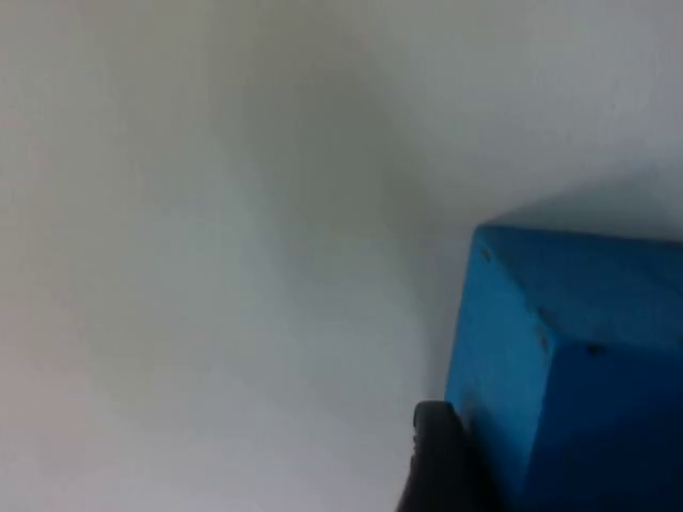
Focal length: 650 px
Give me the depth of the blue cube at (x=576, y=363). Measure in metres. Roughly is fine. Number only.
0.08

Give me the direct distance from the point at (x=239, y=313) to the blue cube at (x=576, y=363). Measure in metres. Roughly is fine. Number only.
0.07

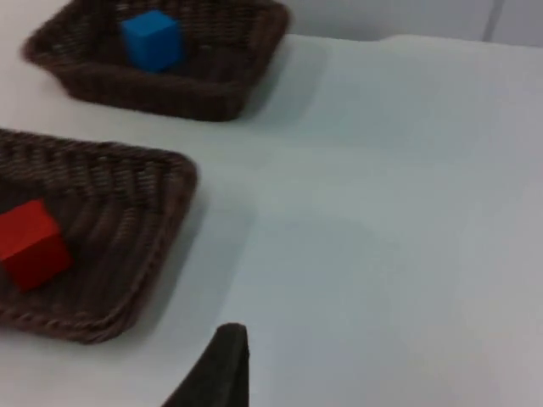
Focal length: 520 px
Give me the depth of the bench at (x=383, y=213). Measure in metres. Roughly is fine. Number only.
0.51

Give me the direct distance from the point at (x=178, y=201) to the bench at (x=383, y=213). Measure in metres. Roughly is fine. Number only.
0.20

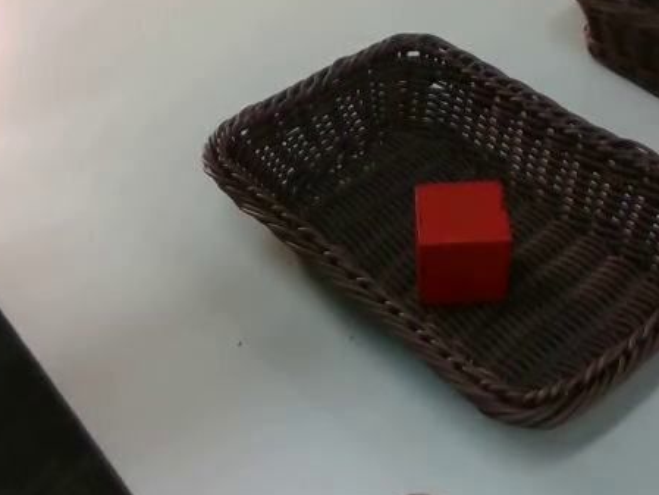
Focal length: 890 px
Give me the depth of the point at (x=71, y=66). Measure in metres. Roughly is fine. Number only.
0.74

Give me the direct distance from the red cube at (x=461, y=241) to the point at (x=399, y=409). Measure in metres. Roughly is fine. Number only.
0.10

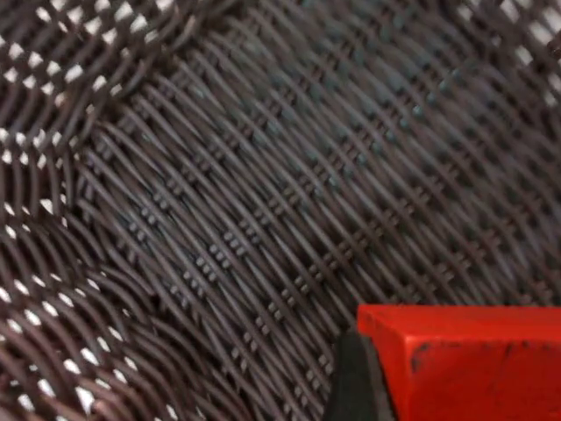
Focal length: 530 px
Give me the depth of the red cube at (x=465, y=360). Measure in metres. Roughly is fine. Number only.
0.08

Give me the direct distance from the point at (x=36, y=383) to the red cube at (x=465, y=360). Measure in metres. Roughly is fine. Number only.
0.09

